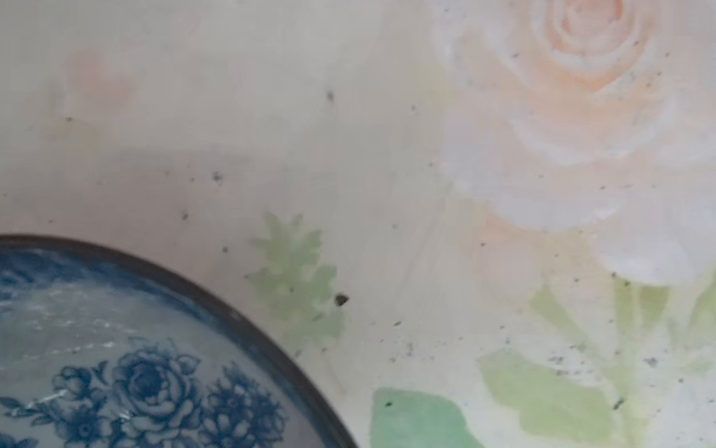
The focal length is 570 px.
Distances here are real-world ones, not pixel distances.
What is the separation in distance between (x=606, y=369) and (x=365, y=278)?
76mm

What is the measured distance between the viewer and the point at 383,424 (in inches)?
5.96

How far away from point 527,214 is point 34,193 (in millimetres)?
126

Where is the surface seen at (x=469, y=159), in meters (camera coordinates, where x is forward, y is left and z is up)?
(0.159, -0.032, 0.017)

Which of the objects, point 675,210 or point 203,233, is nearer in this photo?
point 203,233

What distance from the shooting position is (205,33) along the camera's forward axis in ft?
0.493

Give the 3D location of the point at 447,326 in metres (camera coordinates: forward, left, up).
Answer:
(0.156, -0.025, -0.027)

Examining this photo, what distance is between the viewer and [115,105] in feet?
0.480

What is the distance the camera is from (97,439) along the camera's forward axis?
0.114 m

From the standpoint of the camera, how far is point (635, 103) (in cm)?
16.8

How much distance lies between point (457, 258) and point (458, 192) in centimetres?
1.7

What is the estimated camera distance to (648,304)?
0.165 metres

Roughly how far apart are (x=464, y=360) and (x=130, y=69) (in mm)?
111

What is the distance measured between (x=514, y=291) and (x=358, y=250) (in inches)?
1.81

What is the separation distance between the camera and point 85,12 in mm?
146

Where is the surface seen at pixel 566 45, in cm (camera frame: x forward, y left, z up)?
(16.5, -6.1, 4.8)

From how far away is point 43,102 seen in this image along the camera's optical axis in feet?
0.472

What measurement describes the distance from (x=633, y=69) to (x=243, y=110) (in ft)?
0.375

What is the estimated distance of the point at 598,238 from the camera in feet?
0.537

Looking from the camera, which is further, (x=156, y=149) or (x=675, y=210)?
(x=675, y=210)
